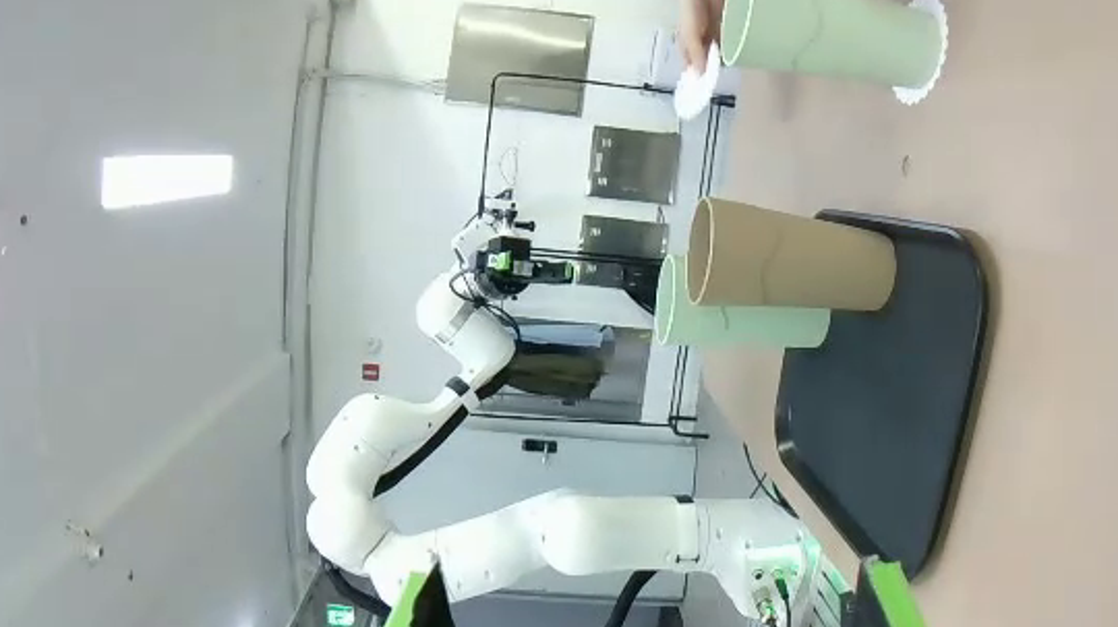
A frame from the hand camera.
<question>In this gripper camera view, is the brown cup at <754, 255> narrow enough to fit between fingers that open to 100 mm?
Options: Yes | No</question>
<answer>Yes</answer>
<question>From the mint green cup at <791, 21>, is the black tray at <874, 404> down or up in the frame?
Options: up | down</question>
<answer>down</answer>
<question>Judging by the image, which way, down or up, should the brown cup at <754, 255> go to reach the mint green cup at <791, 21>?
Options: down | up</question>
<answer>up</answer>
